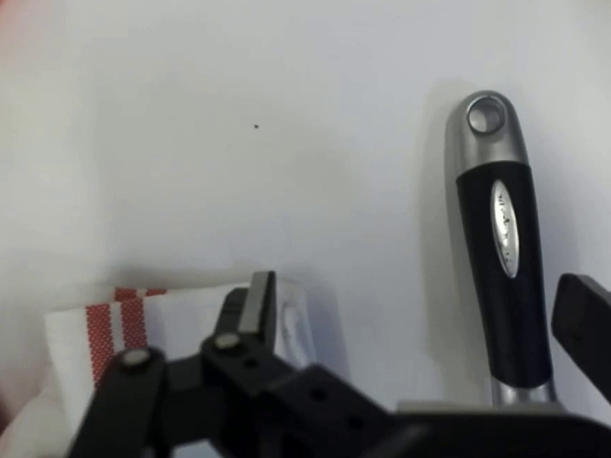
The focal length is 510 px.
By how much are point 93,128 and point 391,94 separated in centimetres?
15.5

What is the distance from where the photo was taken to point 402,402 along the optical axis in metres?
0.23

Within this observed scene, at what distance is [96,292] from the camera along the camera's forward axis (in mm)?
269

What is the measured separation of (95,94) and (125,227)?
0.233 feet

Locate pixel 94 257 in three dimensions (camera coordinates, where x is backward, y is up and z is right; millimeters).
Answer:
(-273, -15, -112)

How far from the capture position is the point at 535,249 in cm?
20.2

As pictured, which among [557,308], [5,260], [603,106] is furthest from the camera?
[5,260]

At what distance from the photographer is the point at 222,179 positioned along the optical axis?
257mm

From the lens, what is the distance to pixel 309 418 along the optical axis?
0.09 meters

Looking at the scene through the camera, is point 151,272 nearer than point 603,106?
No

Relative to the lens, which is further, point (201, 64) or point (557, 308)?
point (201, 64)

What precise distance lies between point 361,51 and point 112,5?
0.13 m

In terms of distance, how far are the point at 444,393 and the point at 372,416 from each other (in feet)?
0.53

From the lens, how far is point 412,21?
0.23m

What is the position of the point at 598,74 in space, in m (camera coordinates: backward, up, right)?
(-0.216, 0.066, 0.126)

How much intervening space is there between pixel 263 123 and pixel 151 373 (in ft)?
0.56

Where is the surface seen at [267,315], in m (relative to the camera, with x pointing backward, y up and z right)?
(-0.130, -0.022, -0.010)

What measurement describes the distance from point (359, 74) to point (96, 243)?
162 mm

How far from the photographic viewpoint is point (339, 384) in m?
0.09

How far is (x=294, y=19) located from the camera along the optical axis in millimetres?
247

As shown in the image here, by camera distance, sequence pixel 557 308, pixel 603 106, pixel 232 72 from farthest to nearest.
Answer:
pixel 232 72, pixel 603 106, pixel 557 308

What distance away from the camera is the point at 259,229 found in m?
0.25

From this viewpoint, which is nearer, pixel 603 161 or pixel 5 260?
pixel 603 161
